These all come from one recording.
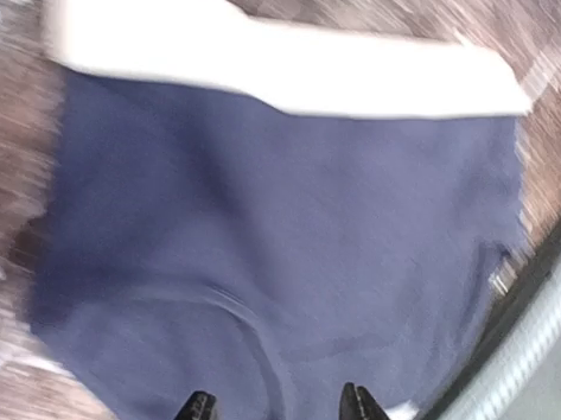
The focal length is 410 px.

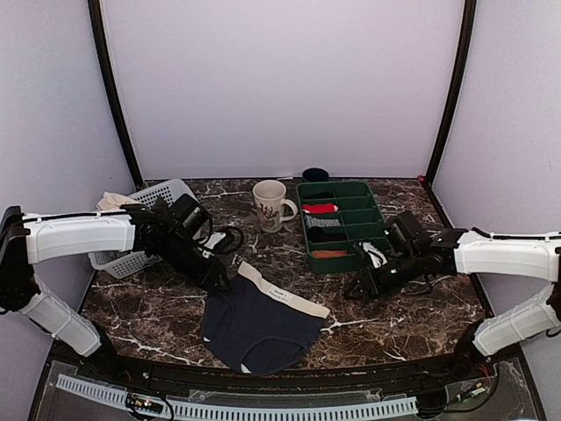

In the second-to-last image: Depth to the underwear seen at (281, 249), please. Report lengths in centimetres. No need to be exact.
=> Roughly 18 cm.
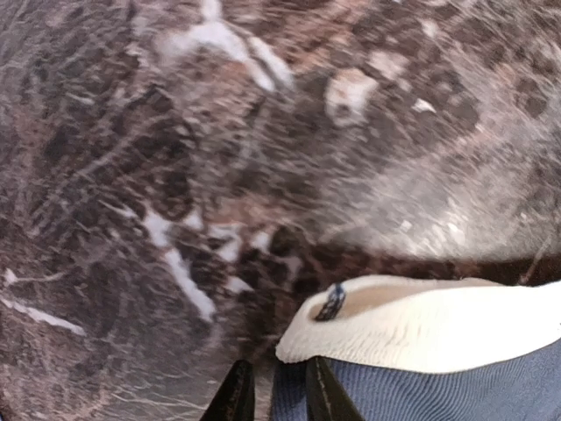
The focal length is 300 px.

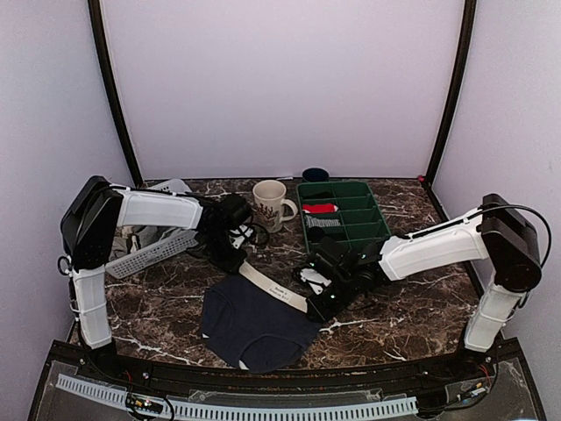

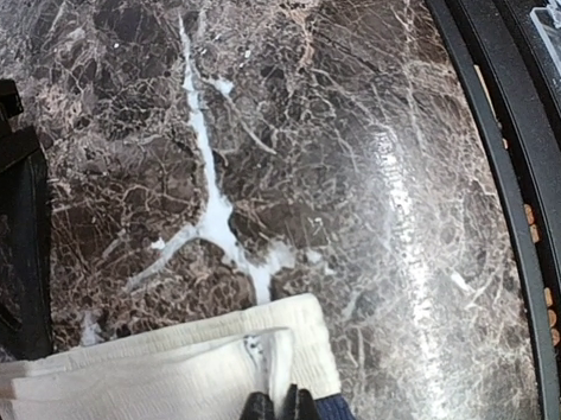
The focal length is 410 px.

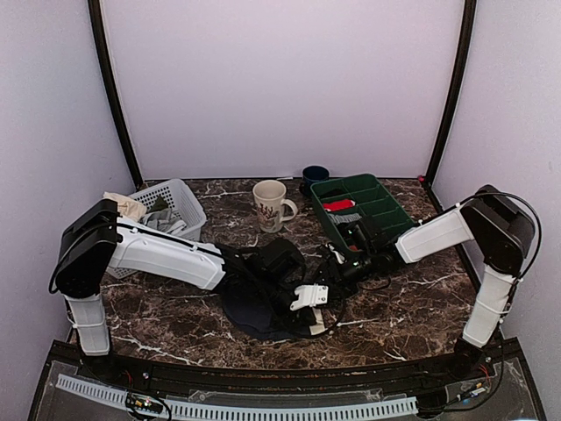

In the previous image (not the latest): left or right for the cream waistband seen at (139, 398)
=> Should be left.
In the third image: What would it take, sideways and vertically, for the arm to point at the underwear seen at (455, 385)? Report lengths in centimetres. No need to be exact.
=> Move the gripper 7 cm right and 2 cm down.
